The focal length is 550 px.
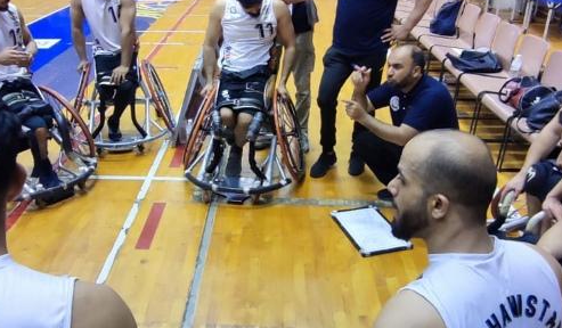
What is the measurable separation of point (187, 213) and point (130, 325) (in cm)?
255

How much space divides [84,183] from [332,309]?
2031mm

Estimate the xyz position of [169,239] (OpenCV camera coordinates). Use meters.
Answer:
(-0.67, 0.45, 3.23)

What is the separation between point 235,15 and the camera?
12.1ft

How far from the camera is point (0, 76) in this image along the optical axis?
3.52 metres

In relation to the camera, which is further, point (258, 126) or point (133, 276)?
point (258, 126)

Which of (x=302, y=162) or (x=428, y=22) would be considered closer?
(x=302, y=162)

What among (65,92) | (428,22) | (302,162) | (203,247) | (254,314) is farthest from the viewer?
(428,22)

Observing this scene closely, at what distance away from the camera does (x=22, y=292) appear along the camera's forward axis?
901 mm

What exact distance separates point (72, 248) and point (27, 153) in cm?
158

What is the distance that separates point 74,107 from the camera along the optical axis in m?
4.03

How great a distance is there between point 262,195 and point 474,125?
1955 mm

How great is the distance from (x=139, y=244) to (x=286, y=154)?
113cm

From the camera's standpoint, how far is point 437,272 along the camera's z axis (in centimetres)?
123

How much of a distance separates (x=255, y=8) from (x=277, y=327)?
82.1 inches

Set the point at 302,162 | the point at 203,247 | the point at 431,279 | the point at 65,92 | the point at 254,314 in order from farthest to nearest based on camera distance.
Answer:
the point at 65,92 → the point at 302,162 → the point at 203,247 → the point at 254,314 → the point at 431,279

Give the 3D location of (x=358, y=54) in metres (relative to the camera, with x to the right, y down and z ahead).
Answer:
(0.53, -0.75, 3.75)

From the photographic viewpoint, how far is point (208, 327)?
2567mm

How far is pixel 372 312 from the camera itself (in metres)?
2.70

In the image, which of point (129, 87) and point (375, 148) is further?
point (129, 87)

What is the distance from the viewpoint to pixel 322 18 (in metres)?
9.41

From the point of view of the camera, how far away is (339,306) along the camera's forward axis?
2737mm

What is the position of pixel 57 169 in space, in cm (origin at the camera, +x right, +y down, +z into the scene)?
(-162, 4, 385)
